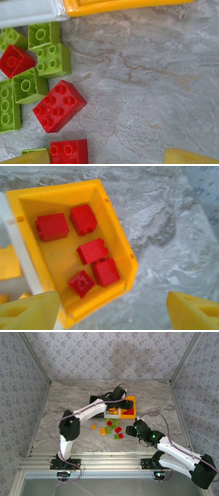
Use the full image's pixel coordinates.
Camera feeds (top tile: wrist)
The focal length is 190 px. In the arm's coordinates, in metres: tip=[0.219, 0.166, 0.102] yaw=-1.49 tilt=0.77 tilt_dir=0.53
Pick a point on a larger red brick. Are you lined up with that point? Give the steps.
Larger red brick: at (59, 106)
Where the gripper would land if lowered straight down: (144, 145)
Offset right in the picture ≈ -0.078 m
Offset up in the picture ≈ 0.038 m
Picture right, in the arm's axes = (cos(yaw), sin(yaw)) = (cos(-1.49), sin(-1.49)) = (0.081, -0.997)
Picture up, in the arm's axes = (-sin(yaw), cos(yaw)) = (0.997, 0.081)
Move = offset right × picture right + offset up × picture up = -0.078 × (0.081, -0.997) + 0.038 × (0.997, 0.081) = (0.032, 0.081) m
Target = tip + move = (0.219, 0.166) + (0.032, 0.081) = (0.251, 0.247) m
Distance to move = √(0.032² + 0.081²) = 0.087 m
Lined up (within 0.02 m)? 0.087 ≥ 0.02, so no
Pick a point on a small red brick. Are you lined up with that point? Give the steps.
Small red brick: at (68, 156)
Where the gripper would land if lowered straight down: (144, 145)
Offset right in the picture ≈ -0.067 m
Offset up in the picture ≈ -0.010 m
Picture right, in the arm's axes = (cos(yaw), sin(yaw)) = (cos(-1.49), sin(-1.49)) = (0.081, -0.997)
Picture up, in the arm's axes = (-sin(yaw), cos(yaw)) = (0.997, 0.081)
Move = offset right × picture right + offset up × picture up = -0.067 × (0.081, -0.997) + (-0.010) × (0.997, 0.081) = (-0.015, 0.066) m
Target = tip + move = (0.219, 0.166) + (-0.015, 0.066) = (0.204, 0.232) m
Distance to move = √((-0.015)² + 0.066²) = 0.068 m
Lined up (within 0.02 m)? 0.068 ≥ 0.02, so no
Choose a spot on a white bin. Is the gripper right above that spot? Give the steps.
White bin: at (15, 10)
Where the gripper would land if lowered straight down: (144, 145)
Offset right in the picture ≈ -0.125 m
Offset up in the picture ≈ 0.147 m
Picture right, in the arm's axes = (cos(yaw), sin(yaw)) = (cos(-1.49), sin(-1.49)) = (0.081, -0.997)
Picture up, in the arm's axes = (-sin(yaw), cos(yaw)) = (0.997, 0.081)
Move = offset right × picture right + offset up × picture up = -0.125 × (0.081, -0.997) + 0.147 × (0.997, 0.081) = (0.136, 0.137) m
Target = tip + move = (0.219, 0.166) + (0.136, 0.137) = (0.355, 0.303) m
Distance to move = √(0.136² + 0.137²) = 0.193 m
Lined up (within 0.02 m)? 0.193 ≥ 0.02, so no
